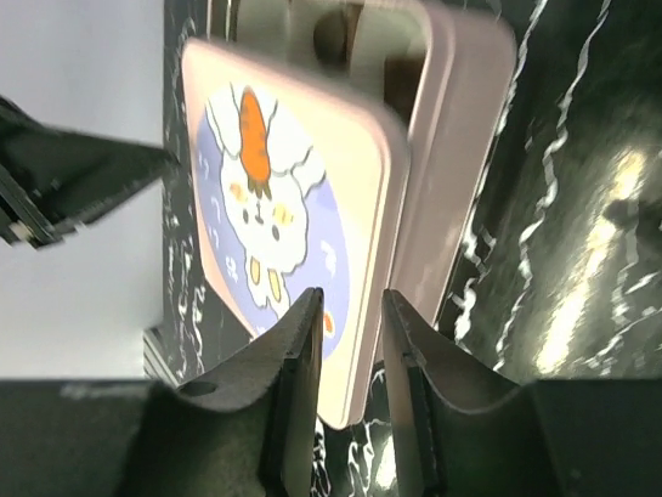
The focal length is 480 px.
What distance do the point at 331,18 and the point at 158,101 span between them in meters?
0.33

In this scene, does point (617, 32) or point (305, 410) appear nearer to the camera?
point (305, 410)

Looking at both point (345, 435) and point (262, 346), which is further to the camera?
point (345, 435)

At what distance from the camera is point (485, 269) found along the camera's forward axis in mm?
234

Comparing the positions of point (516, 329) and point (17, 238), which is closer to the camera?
point (516, 329)

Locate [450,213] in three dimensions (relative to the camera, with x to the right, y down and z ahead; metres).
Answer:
(0.058, -0.017, 0.228)

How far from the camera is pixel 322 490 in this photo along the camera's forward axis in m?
0.40

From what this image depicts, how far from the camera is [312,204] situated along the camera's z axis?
22.6 centimetres

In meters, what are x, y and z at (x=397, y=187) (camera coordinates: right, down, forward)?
(0.027, -0.024, 0.190)

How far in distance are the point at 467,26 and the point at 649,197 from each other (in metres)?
0.10

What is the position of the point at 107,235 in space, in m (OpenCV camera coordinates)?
(-0.285, -0.017, 0.620)

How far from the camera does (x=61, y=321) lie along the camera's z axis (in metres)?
0.64

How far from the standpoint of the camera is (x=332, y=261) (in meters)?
0.23

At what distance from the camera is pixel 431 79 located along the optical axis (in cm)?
17.5

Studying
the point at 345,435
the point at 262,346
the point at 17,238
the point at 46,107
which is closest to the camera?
the point at 262,346

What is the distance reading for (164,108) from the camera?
519 millimetres

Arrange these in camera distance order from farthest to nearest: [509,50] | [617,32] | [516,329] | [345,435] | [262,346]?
[345,435] > [516,329] > [509,50] > [617,32] > [262,346]

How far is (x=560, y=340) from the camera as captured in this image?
0.21m

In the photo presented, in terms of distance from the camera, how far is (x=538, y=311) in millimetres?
215

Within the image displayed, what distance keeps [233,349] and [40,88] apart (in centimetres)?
33.6

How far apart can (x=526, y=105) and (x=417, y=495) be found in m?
0.18

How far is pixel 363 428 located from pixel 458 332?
0.409 ft

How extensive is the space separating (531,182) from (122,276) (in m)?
0.59
